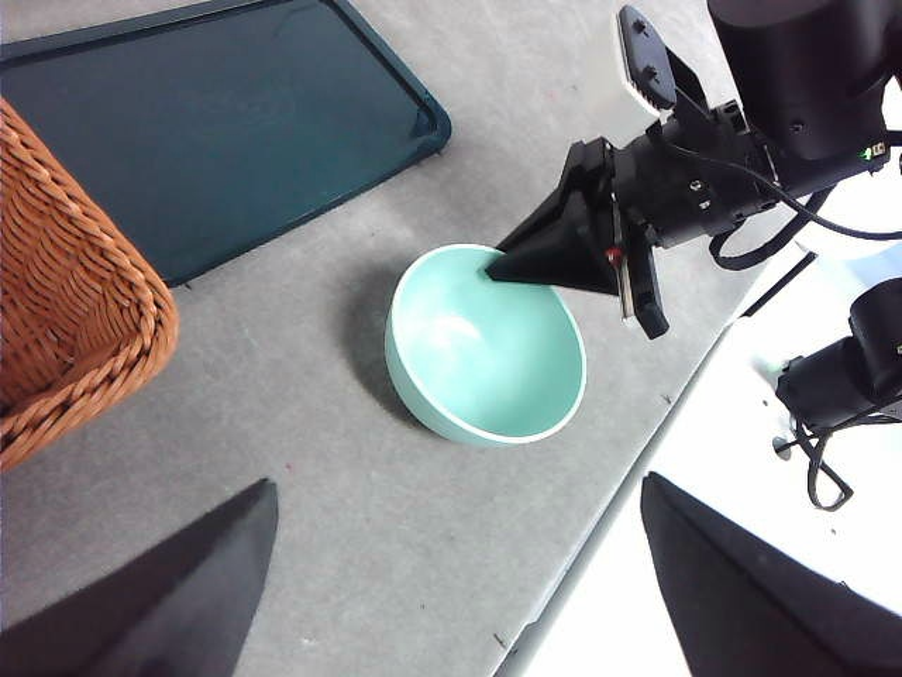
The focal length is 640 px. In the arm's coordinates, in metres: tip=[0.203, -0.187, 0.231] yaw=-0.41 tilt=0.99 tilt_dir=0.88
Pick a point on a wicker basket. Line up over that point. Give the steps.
Wicker basket: pixel (89, 320)
Spot straight below the gripper: (280, 646)
Error right in the image ≈ -0.107 m
Error up in the image ≈ 0.118 m
Image right, in the arm's axes = (cos(yaw), sin(yaw)) = (cos(-0.41), sin(-0.41)) = (0.917, -0.399)
Image up, in the arm's axes = (-sin(yaw), cos(yaw)) = (0.399, 0.917)
Move = error right · image right + error up · image up = -0.107 · (0.917, -0.399) + 0.118 · (0.399, 0.917) = (-0.051, 0.151) m
New position = tip + move = (0.203, -0.187) + (-0.051, 0.151) = (0.152, -0.036) m
Length of the move = √((-0.051)² + 0.151²) = 0.159 m
Lined up to begin with (within 0.02 m)? 0.159 ≥ 0.02, so no
